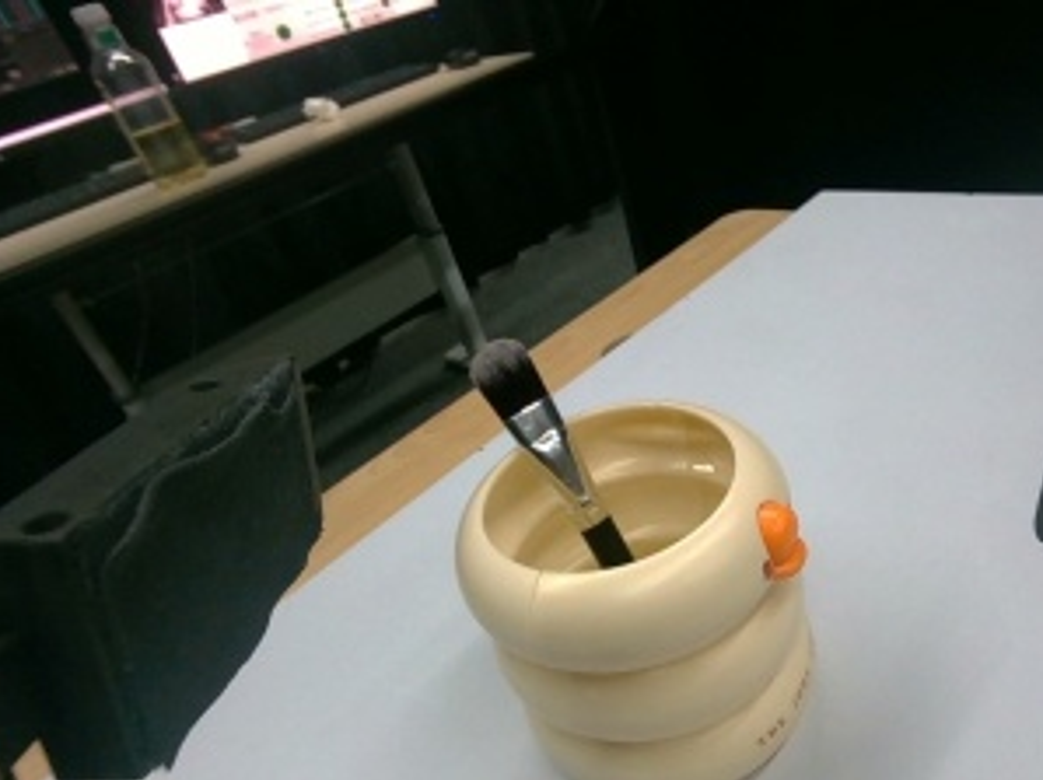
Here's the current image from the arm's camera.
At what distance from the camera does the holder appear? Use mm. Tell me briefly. 196 millimeters, roughly.
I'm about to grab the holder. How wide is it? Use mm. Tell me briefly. Maybe 100 millimeters.
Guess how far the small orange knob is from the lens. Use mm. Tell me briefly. Approximately 206 millimeters.
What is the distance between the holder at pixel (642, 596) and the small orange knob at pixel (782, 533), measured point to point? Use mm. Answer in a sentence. It comes to 42 millimeters.
